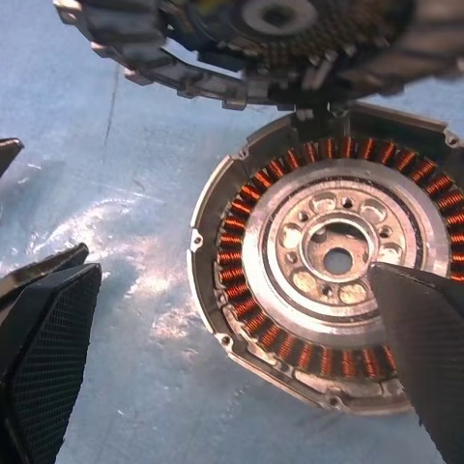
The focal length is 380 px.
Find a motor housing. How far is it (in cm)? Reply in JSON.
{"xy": [335, 261], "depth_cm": 13.4}
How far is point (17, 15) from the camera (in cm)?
28.1
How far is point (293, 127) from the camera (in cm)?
13.3
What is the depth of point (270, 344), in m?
0.128
